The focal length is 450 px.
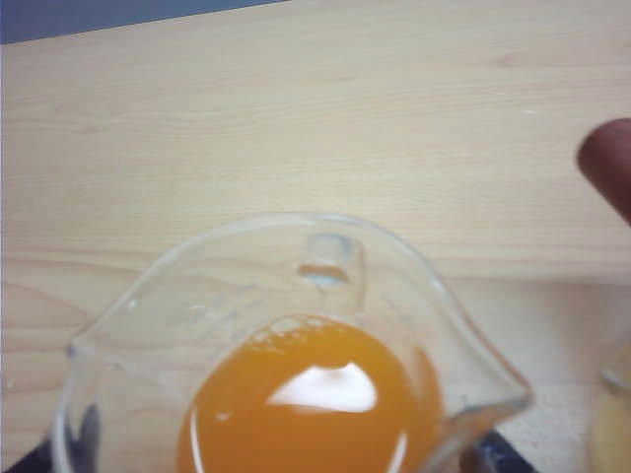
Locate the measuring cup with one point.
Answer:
(297, 267)

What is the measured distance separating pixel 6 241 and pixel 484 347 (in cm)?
21.5

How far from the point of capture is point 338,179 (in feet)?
0.663

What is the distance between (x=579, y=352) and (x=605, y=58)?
0.191 metres

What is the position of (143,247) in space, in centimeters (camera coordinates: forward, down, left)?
(19.1, 0.5, 7.5)

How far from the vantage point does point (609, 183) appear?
0.110m

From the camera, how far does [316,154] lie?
8.70 inches

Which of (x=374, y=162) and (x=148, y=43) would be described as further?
(x=148, y=43)

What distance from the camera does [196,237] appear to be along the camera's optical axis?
0.185 metres

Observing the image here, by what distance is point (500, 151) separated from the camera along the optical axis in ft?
0.644

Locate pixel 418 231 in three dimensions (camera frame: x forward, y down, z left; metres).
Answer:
(0.168, -0.001, -0.037)

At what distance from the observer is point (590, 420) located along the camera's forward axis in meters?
0.109

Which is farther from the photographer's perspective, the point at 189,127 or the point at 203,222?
the point at 189,127

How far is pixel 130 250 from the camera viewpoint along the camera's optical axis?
0.628 feet

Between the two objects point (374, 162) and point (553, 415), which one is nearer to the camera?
point (553, 415)

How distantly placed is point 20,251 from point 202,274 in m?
0.088

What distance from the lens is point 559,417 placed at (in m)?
0.111

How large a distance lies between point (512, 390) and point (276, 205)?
11.8cm
